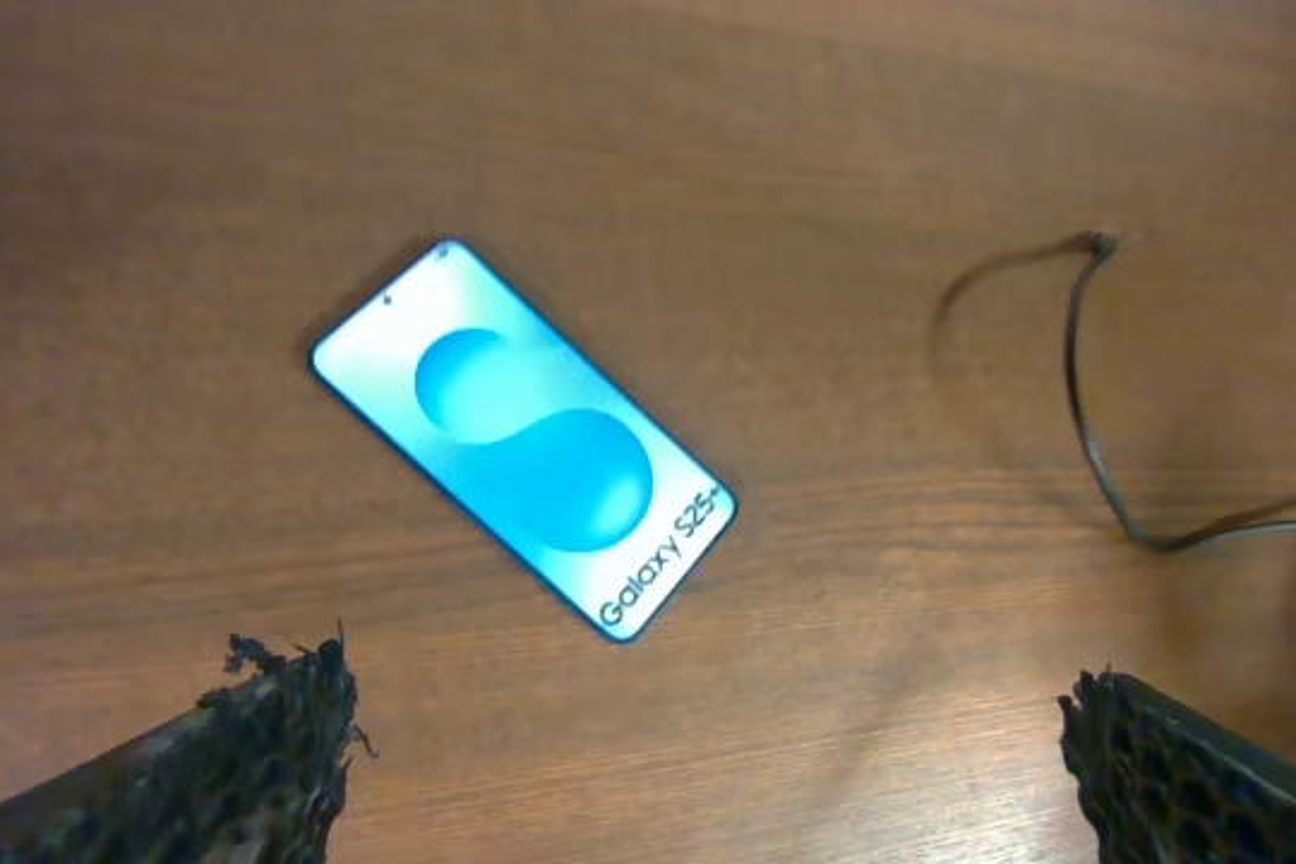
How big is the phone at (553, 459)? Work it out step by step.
Real size ≈ 15.7 cm
Edge pixels: (375, 295), (680, 577)
Size in pixels = √((680 - 375)² + (577 - 295)²) = 415 px
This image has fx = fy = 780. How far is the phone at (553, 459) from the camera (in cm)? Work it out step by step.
Distance from the camera = focal length × real size / size in pixels = 780 × 15.7 / 415 = 29.5 cm
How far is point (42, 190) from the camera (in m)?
0.27
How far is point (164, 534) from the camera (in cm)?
25.7
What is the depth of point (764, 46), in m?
0.39
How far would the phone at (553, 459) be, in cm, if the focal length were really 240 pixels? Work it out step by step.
Distance from the camera = focal length × real size / size in pixels = 240 × 15.7 / 415 = 9.1 cm
